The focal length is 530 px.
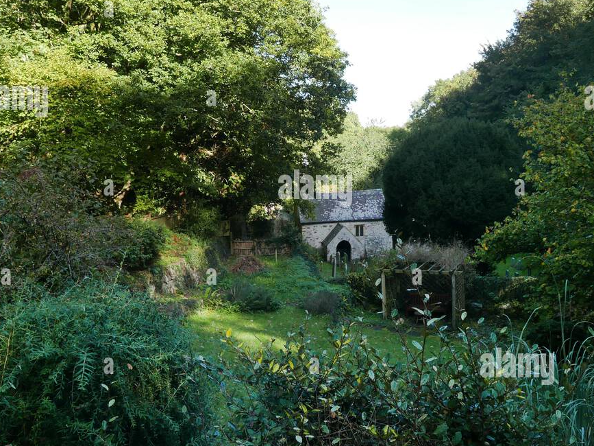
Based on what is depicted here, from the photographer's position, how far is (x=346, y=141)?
171 feet

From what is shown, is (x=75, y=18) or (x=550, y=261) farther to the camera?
(x=75, y=18)

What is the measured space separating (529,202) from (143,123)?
11.3 m

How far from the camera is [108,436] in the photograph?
3.78 m

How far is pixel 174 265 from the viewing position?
14.8m

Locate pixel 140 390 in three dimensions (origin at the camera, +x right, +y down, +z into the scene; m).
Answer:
(-1.20, 1.29, 4.12)

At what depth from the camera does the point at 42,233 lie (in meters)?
8.11

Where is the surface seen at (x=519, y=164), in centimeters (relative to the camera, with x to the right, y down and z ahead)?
(846, -222, 1978)

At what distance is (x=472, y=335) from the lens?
3355mm

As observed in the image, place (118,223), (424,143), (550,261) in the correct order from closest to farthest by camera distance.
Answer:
(550,261) < (118,223) < (424,143)

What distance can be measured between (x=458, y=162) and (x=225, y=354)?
50.4ft

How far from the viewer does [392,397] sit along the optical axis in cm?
305

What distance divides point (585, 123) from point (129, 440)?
782 cm

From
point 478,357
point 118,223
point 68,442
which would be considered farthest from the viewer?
point 118,223

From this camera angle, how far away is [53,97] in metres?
14.3

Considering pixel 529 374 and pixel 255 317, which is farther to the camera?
pixel 255 317

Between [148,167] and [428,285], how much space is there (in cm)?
956

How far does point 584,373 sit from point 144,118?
13514mm

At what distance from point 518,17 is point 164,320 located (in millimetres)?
30708

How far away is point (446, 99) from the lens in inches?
1288

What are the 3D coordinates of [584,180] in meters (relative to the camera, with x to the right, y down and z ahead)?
(3.91, -0.58, 7.05)

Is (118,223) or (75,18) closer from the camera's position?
(118,223)

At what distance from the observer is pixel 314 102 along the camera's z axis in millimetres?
20904
